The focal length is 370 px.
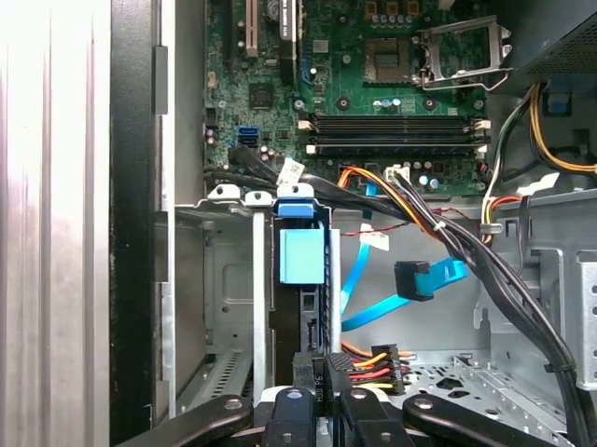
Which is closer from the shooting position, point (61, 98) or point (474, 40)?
point (474, 40)

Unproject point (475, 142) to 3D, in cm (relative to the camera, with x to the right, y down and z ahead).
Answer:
(14.5, -6.9, 29.9)

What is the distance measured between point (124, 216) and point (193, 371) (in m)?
0.155

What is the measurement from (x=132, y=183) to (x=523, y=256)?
24.6 centimetres

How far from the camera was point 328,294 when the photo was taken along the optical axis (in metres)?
0.190

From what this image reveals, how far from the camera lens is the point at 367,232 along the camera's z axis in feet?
0.885

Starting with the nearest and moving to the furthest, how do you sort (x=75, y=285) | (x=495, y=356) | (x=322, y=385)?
1. (x=322, y=385)
2. (x=495, y=356)
3. (x=75, y=285)

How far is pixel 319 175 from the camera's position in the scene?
1.046 feet

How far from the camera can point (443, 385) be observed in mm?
283

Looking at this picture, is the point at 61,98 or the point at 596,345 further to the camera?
the point at 61,98

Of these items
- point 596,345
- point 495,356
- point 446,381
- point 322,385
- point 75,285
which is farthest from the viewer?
point 75,285

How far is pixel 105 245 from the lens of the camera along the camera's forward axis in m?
0.335

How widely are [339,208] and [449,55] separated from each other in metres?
0.177

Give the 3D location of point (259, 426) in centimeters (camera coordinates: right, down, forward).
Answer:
(-1.0, 5.5, 10.2)

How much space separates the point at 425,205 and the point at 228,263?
17.4 cm

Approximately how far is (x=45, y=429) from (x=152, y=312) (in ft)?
0.900

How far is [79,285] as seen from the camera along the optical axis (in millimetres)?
334

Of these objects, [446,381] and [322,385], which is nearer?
[322,385]

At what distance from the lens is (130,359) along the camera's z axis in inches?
6.27

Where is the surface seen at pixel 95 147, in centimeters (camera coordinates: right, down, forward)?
(-18.5, -7.4, 33.8)

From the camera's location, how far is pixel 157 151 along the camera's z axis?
0.546ft

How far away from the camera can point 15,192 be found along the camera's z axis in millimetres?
336

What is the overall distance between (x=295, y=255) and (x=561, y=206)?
0.178 meters
